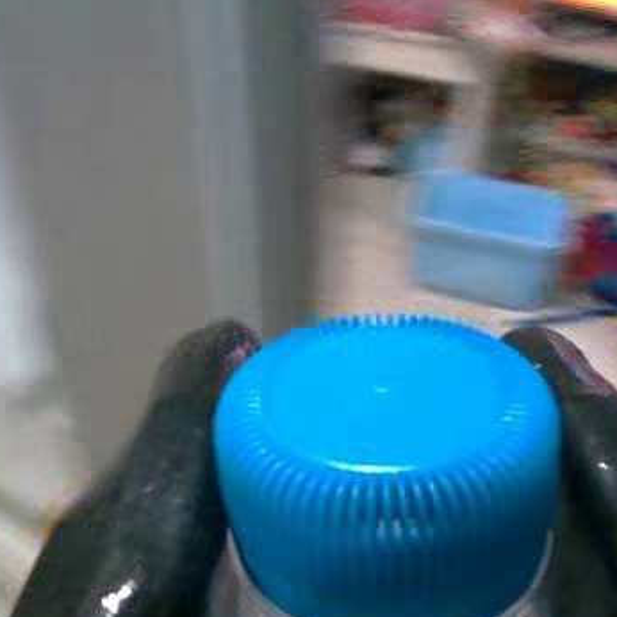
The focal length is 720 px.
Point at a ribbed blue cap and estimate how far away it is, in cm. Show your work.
Position in the image: (387, 460)
Endpoints: (220, 480), (557, 480)
Size in pixels = 557 − 220 = 337 px
Actual size ≈ 3.1 cm
Depth = focal length × actual size ÷ size in pixels = 720 × 3.1 ÷ 337 = 6.6 cm
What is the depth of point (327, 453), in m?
0.062
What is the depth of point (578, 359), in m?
0.081
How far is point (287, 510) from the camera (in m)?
0.061
